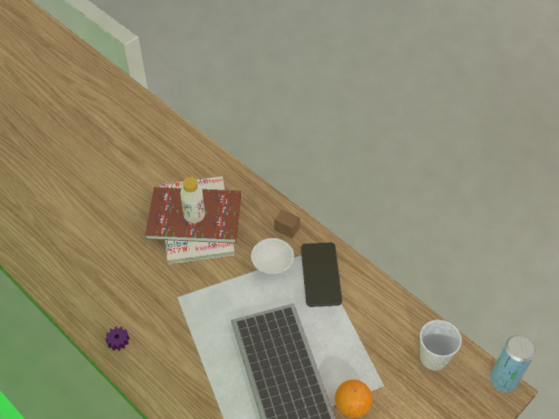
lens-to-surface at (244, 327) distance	156 centimeters
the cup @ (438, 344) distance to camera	154 centimeters
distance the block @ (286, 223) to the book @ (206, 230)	17 centimeters
